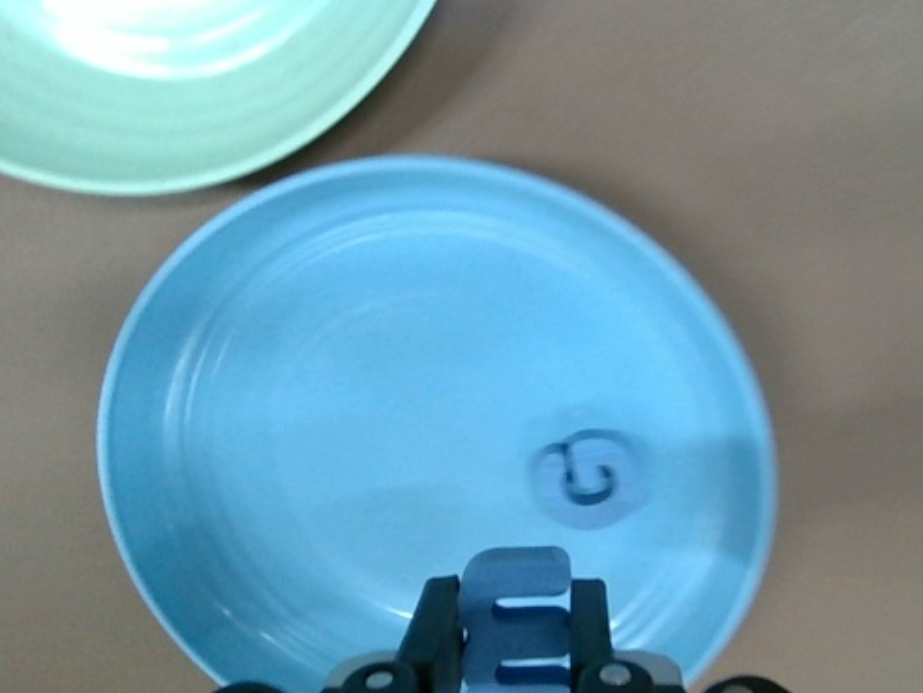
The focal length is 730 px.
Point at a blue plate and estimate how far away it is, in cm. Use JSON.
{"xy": [406, 365], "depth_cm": 23.6}
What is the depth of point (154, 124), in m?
0.211
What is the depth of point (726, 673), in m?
0.267
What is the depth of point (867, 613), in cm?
25.8
